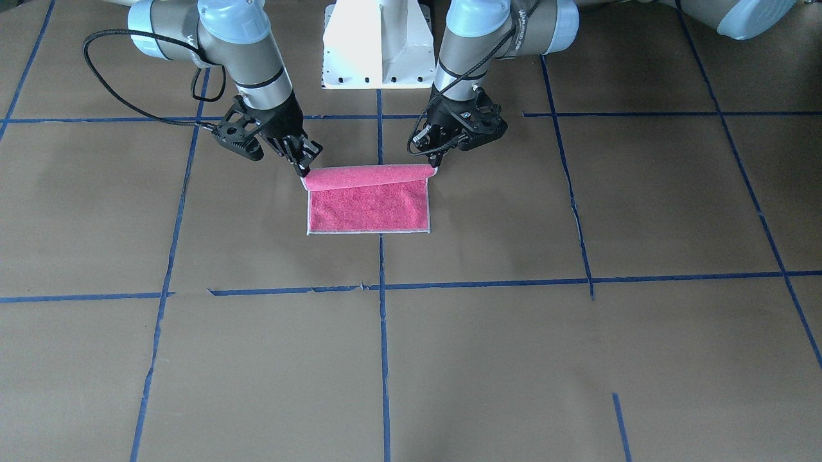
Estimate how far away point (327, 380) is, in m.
0.762
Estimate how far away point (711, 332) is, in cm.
82.5
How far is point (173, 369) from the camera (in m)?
0.756
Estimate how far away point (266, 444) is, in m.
0.720
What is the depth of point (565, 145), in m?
0.987
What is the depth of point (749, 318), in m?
0.843
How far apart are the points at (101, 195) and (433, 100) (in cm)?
69.3
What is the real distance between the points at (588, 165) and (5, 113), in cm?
126.8
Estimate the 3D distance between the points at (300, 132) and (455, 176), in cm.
35.8
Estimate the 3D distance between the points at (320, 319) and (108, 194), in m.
0.503
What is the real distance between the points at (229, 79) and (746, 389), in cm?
121.3
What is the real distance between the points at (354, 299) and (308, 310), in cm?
8.4
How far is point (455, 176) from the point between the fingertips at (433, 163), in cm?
10.5
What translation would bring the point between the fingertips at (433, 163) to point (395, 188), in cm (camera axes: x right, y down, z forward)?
-7.5, 4.1, 6.4
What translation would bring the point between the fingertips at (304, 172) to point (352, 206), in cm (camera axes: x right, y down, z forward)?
8.2, 6.1, 6.7
